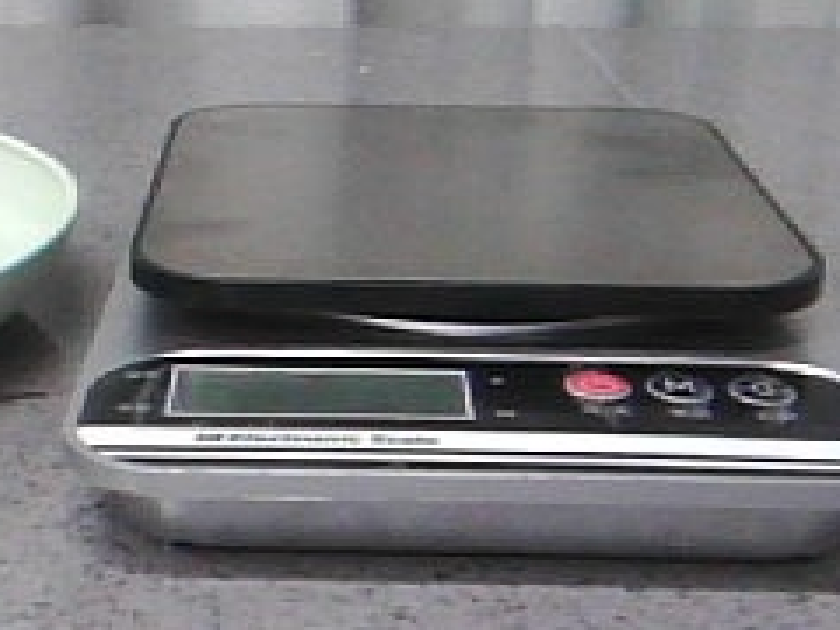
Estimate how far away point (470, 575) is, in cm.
29.2
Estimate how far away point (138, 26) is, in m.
0.84
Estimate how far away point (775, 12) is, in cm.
81.6
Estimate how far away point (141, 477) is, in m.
0.28
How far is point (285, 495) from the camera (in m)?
0.28
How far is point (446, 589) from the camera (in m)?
0.29
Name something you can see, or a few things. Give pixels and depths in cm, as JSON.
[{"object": "black silver kitchen scale", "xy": [453, 323], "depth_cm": 32.4}]
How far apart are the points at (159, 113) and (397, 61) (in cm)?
12.1
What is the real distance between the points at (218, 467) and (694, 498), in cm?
7.9
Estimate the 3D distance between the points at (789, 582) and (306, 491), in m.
0.08
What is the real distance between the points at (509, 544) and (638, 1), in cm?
57.7
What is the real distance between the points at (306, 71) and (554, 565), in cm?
51.7
